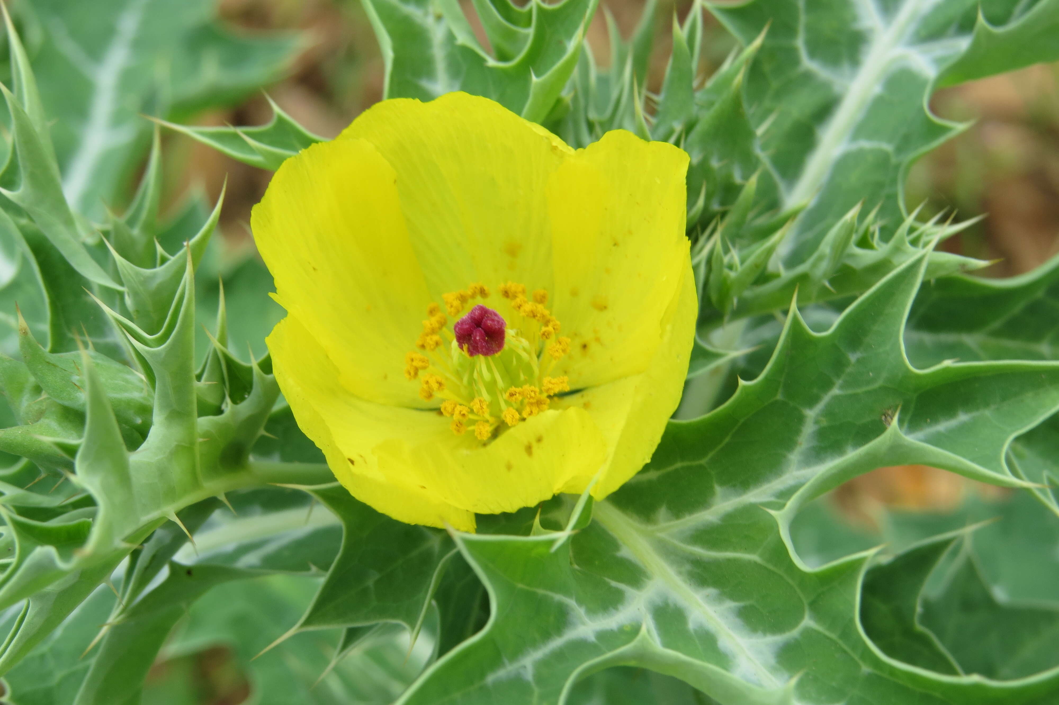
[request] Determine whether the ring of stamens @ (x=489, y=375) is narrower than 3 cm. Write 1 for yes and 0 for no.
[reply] 1
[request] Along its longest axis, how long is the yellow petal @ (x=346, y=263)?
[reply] approximately 3.0 cm
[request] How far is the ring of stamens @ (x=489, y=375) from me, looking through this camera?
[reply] approximately 16.9 cm
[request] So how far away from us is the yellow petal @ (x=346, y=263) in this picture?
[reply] approximately 16.2 cm
